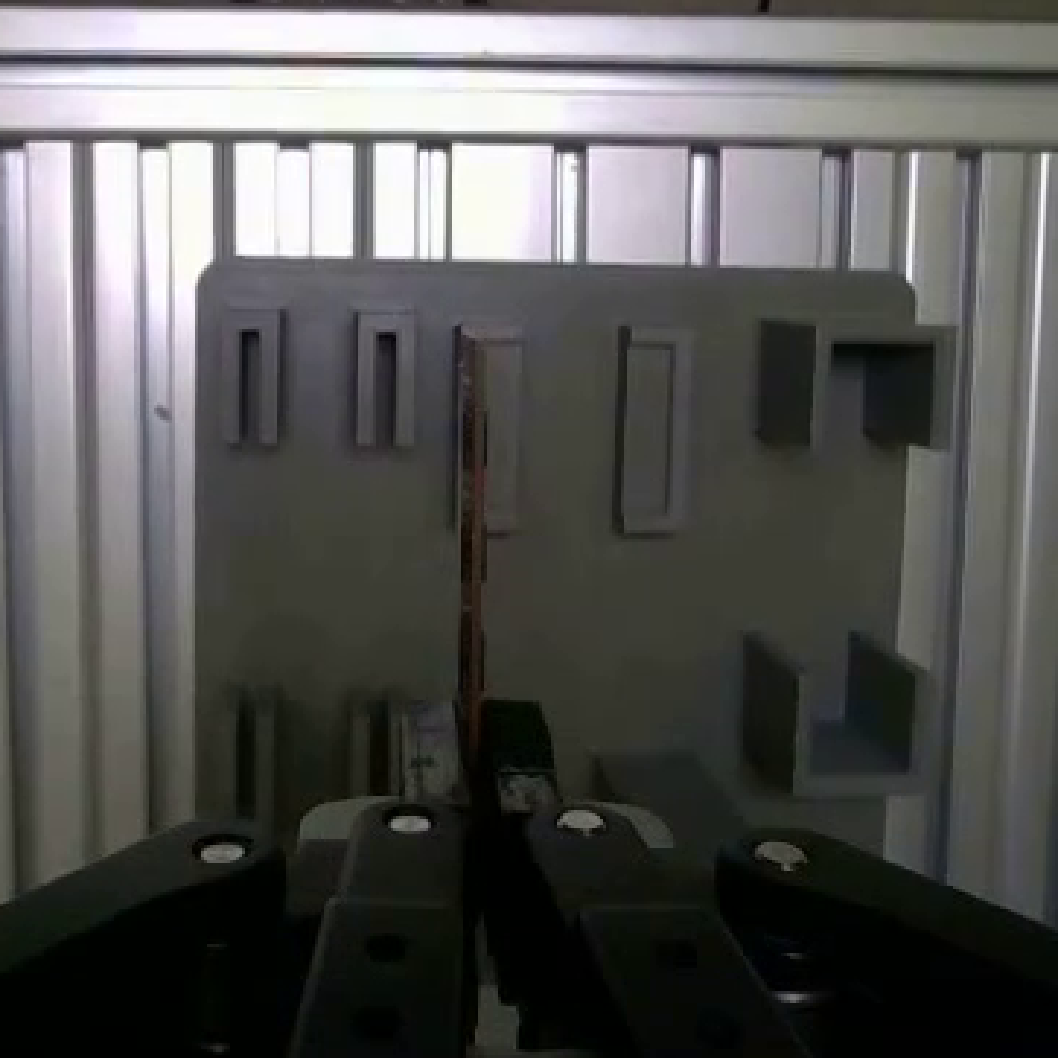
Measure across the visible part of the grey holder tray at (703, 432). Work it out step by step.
Real span ≈ 20.5 cm
Edges: (200, 544), (899, 559)
Apparent span = √((899 - 200)² + (559 - 544)²) = 699 px
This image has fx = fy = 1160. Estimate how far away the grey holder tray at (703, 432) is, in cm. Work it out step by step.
Depth = focal length × real span / apparent span = 1160 × 20.5 / 699 = 34.0 cm
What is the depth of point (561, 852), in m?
0.111
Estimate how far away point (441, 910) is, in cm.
9.7
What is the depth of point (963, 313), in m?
0.342
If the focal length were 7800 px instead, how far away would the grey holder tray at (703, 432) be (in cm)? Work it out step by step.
Depth = focal length × real span / apparent span = 7800 × 20.5 / 699 = 228.8 cm
